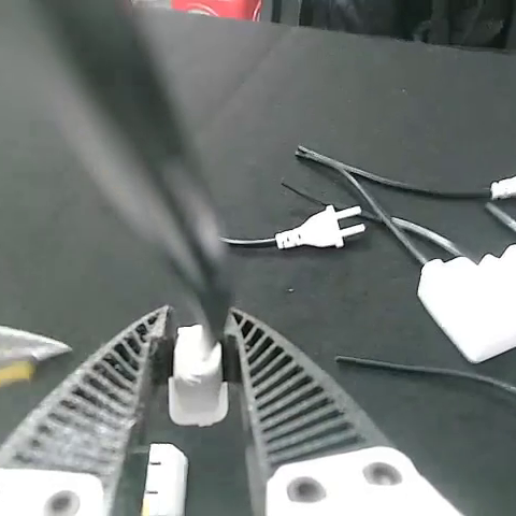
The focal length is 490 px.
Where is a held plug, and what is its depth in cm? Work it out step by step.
Location: (196, 376)
Edges: (171, 376), (222, 373)
Span in pixels = sqrt((222 - 171)^2 + (376 - 373)^2) = 51 px
Physical span ≈ 1.3 cm
Distance = focal length * physical span / span in pixels = 490 * 1.3 / 51 = 12.5 cm
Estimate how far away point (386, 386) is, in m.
0.239
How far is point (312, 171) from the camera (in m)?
0.338
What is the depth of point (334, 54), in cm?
41.5
